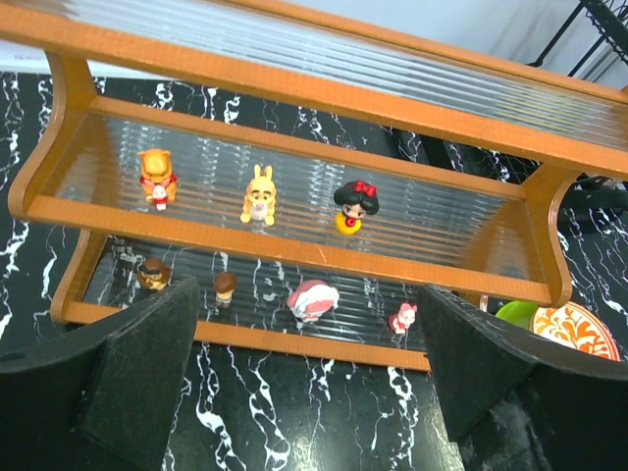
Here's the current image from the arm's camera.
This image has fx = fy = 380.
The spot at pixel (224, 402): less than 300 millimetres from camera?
nope
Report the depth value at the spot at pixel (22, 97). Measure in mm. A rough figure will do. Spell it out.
five hundred forty-four millimetres
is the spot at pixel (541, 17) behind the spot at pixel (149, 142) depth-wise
yep
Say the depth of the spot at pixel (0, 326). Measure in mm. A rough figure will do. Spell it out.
three hundred ninety-three millimetres
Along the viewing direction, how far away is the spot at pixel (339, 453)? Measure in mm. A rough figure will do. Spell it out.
four hundred millimetres
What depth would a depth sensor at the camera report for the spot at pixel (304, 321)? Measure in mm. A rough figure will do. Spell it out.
four hundred forty-seven millimetres
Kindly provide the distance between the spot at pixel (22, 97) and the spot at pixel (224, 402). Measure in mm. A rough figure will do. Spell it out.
five hundred seventeen millimetres
